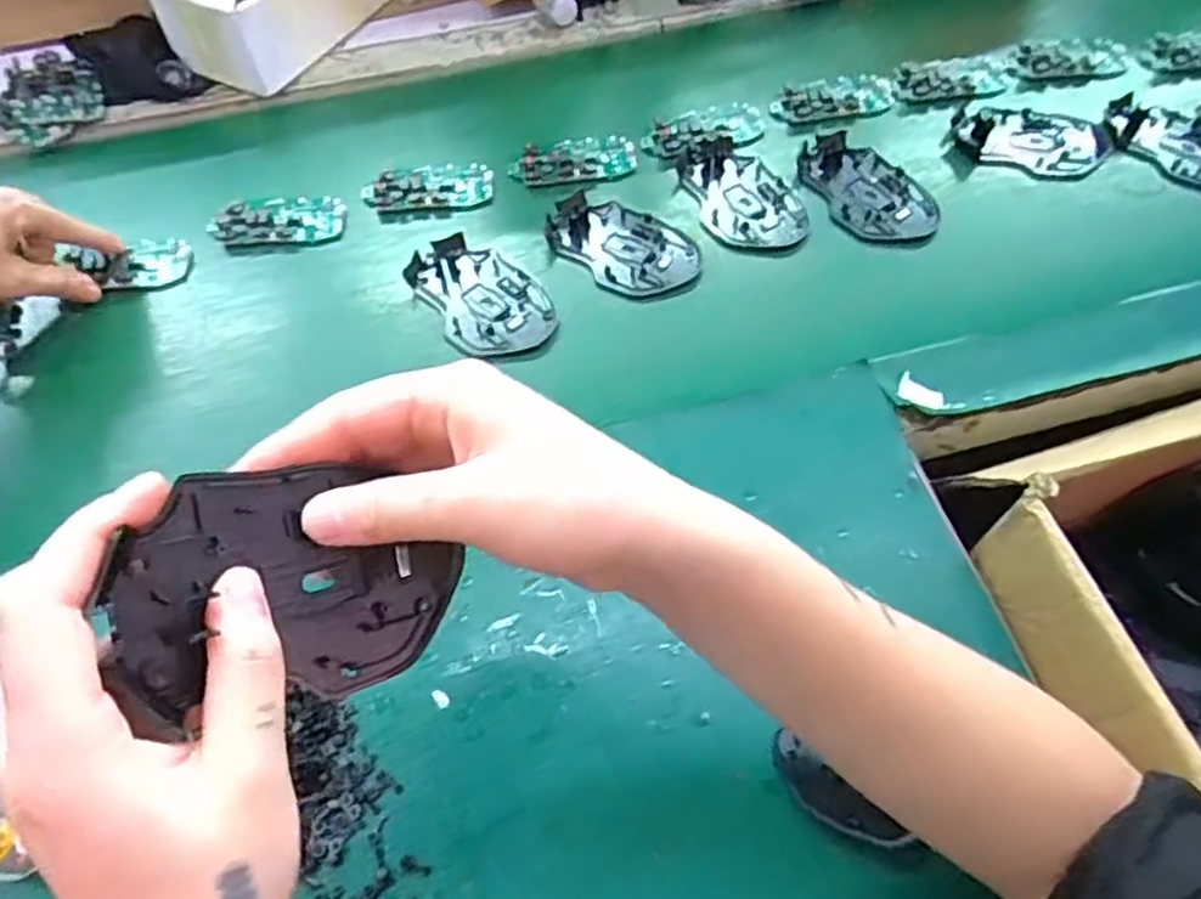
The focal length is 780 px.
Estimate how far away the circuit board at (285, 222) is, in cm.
58.3
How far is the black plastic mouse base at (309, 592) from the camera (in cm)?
24.9
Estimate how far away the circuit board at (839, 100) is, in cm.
63.7
